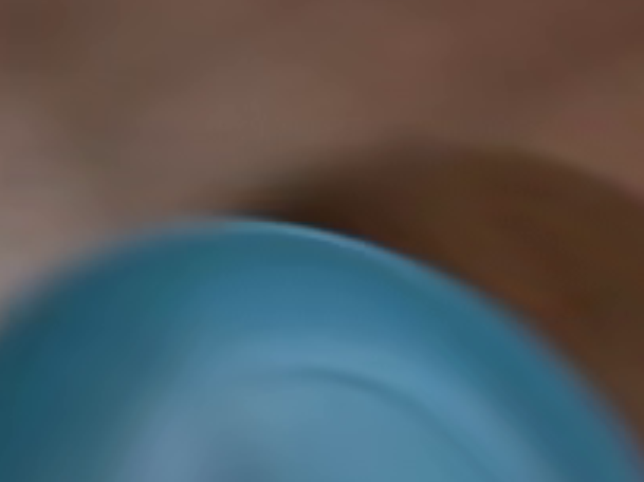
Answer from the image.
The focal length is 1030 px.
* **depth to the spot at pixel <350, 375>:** 0.266 m
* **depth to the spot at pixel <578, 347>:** 0.247 m
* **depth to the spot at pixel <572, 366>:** 0.247 m
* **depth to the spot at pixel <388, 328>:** 0.255 m
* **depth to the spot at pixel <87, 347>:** 0.265 m
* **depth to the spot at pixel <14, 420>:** 0.270 m
